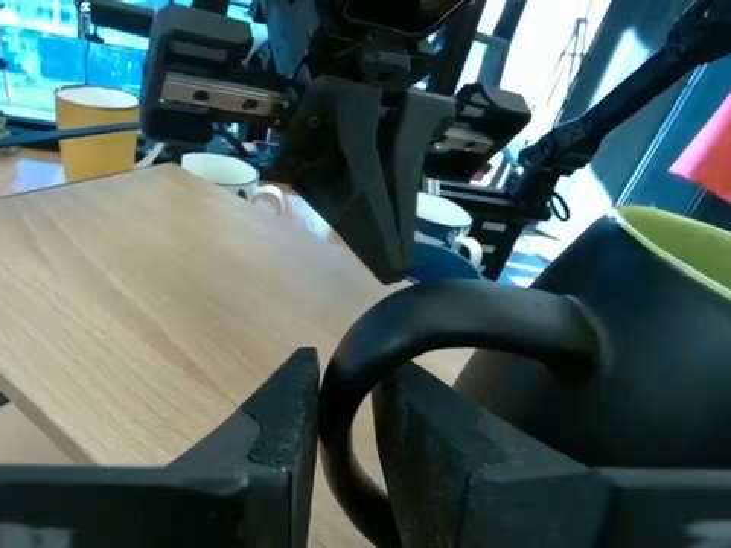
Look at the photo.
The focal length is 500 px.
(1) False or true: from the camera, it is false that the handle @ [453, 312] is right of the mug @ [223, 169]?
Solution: false
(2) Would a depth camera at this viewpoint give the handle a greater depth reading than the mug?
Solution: no
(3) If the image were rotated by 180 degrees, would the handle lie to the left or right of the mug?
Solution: left
